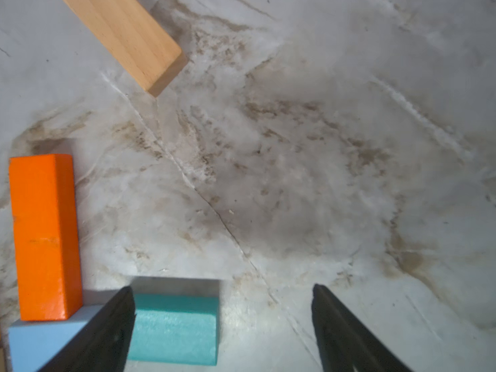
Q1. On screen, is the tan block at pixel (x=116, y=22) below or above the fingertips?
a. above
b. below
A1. a. above

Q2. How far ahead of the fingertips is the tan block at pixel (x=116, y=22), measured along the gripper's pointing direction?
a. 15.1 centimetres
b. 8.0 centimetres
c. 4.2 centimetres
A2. b. 8.0 centimetres

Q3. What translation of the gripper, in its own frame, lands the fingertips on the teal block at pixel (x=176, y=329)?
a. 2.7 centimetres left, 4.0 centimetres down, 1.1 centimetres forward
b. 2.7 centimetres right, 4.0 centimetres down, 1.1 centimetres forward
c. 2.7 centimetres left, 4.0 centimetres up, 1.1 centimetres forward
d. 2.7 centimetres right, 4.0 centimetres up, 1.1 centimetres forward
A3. a. 2.7 centimetres left, 4.0 centimetres down, 1.1 centimetres forward

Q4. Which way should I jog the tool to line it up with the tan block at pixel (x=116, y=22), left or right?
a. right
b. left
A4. b. left

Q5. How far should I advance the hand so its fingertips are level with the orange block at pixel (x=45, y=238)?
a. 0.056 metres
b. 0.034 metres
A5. b. 0.034 metres

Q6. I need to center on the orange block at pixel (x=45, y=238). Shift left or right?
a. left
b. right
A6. a. left

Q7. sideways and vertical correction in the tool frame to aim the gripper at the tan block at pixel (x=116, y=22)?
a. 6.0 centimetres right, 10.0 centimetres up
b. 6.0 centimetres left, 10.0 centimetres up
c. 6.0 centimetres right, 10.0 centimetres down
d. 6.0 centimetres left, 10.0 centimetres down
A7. b. 6.0 centimetres left, 10.0 centimetres up

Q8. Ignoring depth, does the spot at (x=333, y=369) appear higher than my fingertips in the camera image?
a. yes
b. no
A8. b. no

